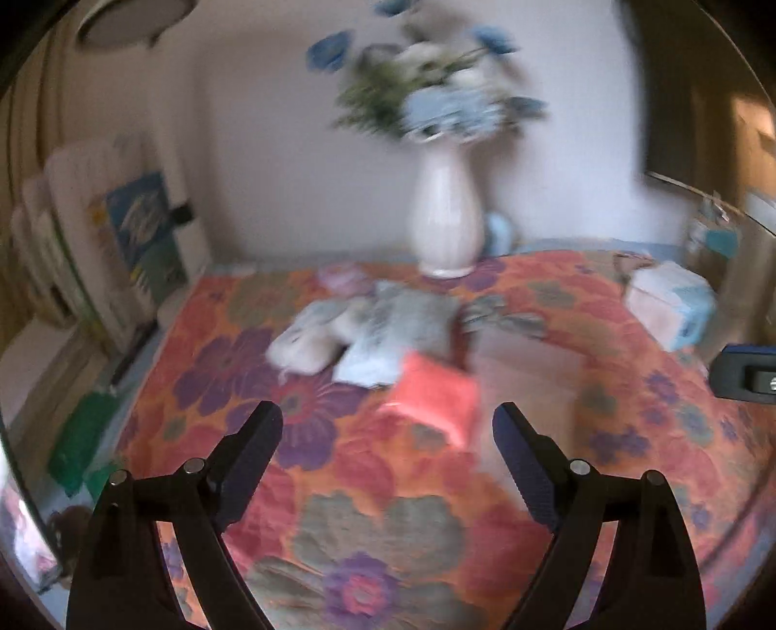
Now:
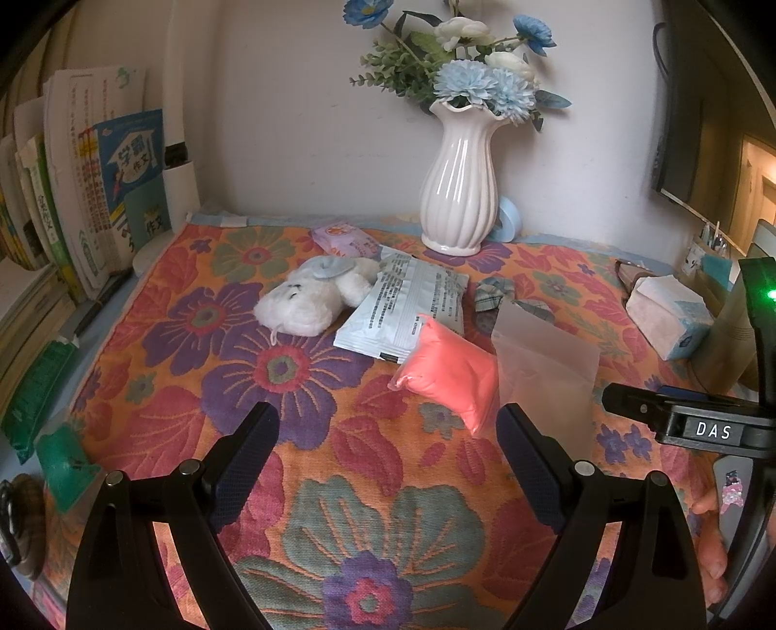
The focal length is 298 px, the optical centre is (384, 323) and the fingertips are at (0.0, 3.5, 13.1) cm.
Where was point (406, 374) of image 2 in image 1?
[389, 402]
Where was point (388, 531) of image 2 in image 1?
[381, 535]
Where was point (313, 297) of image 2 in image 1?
[313, 339]
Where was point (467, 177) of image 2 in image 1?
[449, 200]
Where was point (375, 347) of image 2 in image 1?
[369, 378]
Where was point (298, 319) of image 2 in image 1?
[301, 359]
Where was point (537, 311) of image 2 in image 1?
[524, 325]
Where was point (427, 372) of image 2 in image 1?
[406, 399]
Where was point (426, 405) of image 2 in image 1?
[414, 426]
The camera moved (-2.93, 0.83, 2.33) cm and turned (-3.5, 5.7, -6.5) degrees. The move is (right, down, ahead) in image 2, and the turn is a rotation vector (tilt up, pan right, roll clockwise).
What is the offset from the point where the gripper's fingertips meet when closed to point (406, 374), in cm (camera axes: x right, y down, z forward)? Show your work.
Match in image 1: (389, 402)
Lens distortion: small
Corrected for the turn = (389, 402) rotated by (3.5, -5.7, 6.5) degrees = (352, 382)
Shift in x = 352 - 406 = -54 px
Pixels from centre = 352 - 384 = -32 px
Depth = (focal length * move right - pixels from centre * move ahead) / shift = (298 * (-2.93) - (-32) * 2.33) / (-54) = (-873.14 - (-74.56)) / (-54) = -798.58 / (-54) = 14.8 cm
Right of the camera = (x - centre x) * depth / focal length = (406 - 384) * 14.8 / 298 = 1.1 cm
Down from the camera = (y - centre y) * depth / focal length = (374 - 323) * 14.8 / 298 = 2.5 cm
From the fingertips = (right, down, depth) - fingertips = (1.1, 2.5, 14.8) - (0.0, 3.5, 13.1) = (1.1, -1.0, 1.7) cm
Would closing now pinch that exact spot? no
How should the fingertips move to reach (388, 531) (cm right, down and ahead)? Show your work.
Match in image 1: (381, 535)
Lens distortion: too large to triangulate
Estimated depth ≈ 11.1 cm
Right of the camera ≈ 0.2 cm
Down from the camera ≈ 9.4 cm
From the fingertips = (right, down, depth) - fingertips = (0.2, 9.4, 11.1) - (0.0, 3.5, 13.1) = (0.2, 5.9, -2.0) cm
Would closing now pinch that exact spot? no
